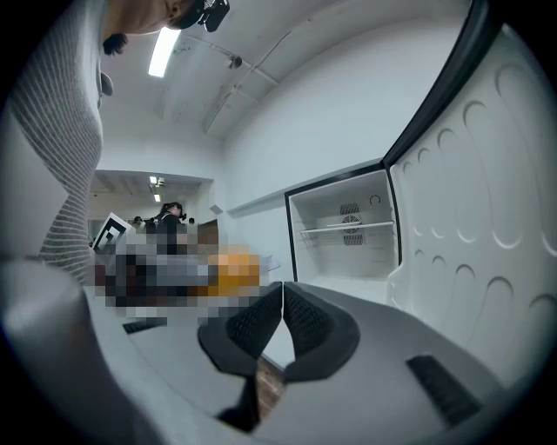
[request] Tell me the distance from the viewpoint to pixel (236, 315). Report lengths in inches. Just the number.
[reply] 2.4
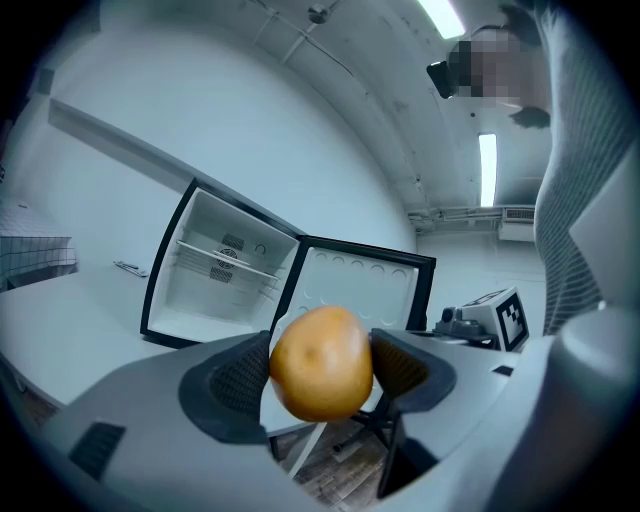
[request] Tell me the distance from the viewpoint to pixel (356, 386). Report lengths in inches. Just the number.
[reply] 2.6
